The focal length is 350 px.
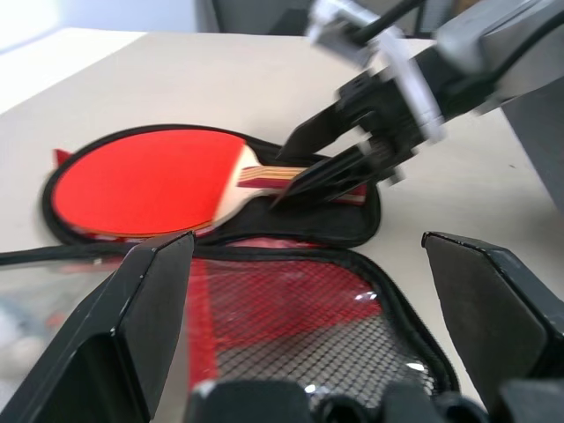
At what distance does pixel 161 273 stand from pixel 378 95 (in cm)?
17.1

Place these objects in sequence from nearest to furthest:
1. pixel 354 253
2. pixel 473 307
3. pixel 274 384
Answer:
pixel 274 384
pixel 473 307
pixel 354 253

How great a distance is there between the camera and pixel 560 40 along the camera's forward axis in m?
0.174

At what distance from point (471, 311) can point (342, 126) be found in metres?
0.214

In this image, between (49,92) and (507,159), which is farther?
(49,92)

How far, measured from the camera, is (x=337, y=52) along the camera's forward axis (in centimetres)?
19.2

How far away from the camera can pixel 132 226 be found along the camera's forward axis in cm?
24.2

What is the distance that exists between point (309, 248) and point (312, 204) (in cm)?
4.5

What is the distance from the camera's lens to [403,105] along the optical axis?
0.645 feet

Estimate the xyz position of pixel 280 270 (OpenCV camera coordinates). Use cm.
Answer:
(-0.1, 3.4, 20.5)

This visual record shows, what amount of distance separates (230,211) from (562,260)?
22.9 cm

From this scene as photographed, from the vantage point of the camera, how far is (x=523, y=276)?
69mm

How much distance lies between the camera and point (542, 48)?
0.580 ft

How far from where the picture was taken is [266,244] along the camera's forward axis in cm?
21.9

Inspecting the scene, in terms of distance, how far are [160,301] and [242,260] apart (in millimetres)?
135

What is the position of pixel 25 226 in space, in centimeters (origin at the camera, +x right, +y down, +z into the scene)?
(-19.9, 0.9, 26.6)

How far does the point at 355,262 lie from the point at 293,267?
40 millimetres

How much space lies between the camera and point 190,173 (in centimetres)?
28.8

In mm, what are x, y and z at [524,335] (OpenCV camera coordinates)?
(45, 22, 63)

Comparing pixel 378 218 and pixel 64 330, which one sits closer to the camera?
pixel 64 330

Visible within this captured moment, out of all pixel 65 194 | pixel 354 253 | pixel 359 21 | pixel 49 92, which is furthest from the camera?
pixel 49 92

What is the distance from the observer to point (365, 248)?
0.242 metres

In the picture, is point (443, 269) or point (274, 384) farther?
point (443, 269)
